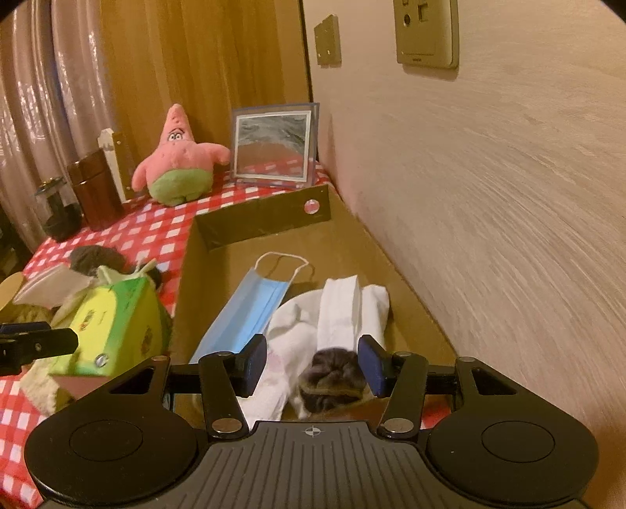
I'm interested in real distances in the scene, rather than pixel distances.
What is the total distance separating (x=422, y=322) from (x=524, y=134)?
0.17 metres

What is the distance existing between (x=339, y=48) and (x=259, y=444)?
1.553ft

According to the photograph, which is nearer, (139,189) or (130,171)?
(139,189)

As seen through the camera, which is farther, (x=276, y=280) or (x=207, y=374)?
(x=276, y=280)

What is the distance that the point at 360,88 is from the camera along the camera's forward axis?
1.041ft

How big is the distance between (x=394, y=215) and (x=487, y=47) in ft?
0.72

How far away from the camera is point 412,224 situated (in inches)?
10.52

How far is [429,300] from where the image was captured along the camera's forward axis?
0.26 meters

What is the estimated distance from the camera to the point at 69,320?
0.28 metres

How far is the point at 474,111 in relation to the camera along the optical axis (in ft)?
0.45

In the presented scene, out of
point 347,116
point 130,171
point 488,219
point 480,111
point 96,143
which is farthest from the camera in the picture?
point 96,143

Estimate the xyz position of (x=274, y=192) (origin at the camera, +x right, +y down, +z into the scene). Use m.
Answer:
(-0.080, -0.162, 0.593)

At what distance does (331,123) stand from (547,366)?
538 millimetres

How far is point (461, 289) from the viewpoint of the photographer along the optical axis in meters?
0.20

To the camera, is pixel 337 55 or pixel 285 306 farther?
pixel 337 55

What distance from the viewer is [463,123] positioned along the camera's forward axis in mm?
152

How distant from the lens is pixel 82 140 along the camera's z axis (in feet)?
3.93

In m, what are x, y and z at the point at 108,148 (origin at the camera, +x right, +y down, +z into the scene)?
(-0.932, -0.554, 1.011)

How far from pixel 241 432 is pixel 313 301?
0.24 m

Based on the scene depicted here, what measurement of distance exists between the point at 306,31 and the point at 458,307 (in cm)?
70.6

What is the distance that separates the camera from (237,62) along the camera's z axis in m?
0.56

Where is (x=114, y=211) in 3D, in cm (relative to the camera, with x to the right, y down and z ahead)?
(-50.4, -14.8, 60.8)

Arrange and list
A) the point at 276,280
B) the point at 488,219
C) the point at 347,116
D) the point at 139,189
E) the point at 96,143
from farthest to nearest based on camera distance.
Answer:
the point at 96,143, the point at 139,189, the point at 347,116, the point at 276,280, the point at 488,219
